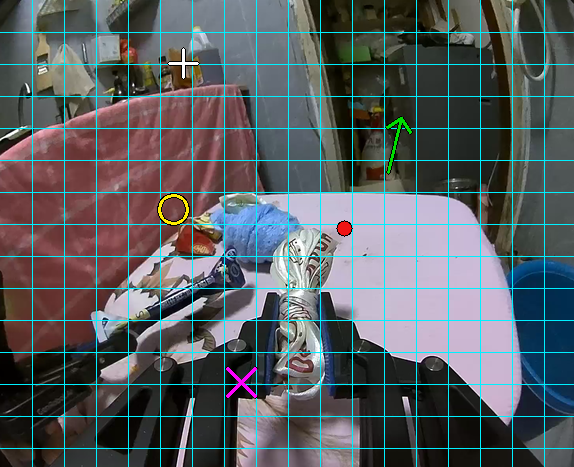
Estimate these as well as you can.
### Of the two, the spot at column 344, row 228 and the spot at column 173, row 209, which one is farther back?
The spot at column 173, row 209.

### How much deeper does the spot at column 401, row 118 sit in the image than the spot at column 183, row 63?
Roughly 545mm.

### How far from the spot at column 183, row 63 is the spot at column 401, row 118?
Roughly 1113mm.

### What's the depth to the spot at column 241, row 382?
Roughly 64mm.

